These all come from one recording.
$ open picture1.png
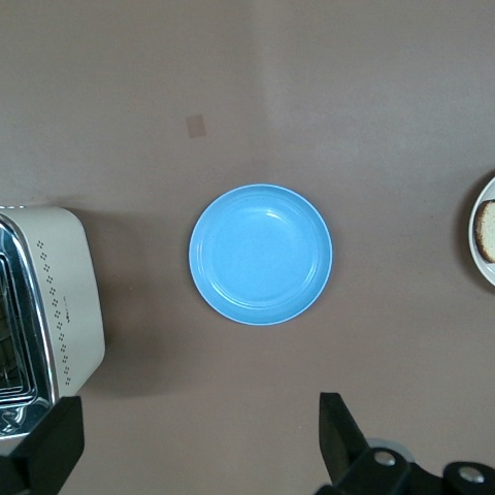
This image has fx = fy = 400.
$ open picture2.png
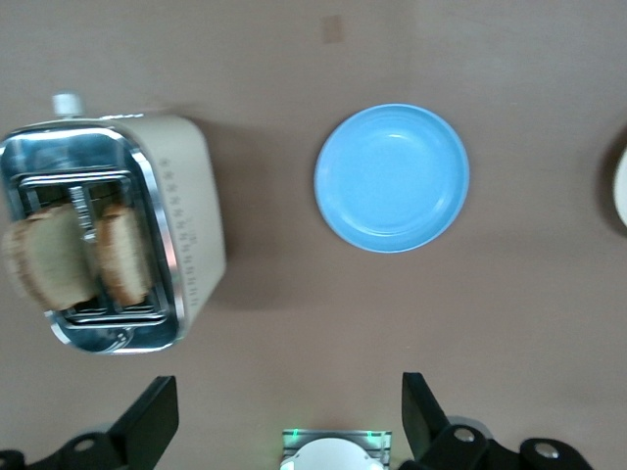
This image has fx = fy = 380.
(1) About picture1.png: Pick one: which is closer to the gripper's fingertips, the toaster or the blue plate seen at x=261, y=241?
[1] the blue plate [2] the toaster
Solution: [2]
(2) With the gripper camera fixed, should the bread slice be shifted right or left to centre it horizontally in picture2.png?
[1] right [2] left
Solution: [1]
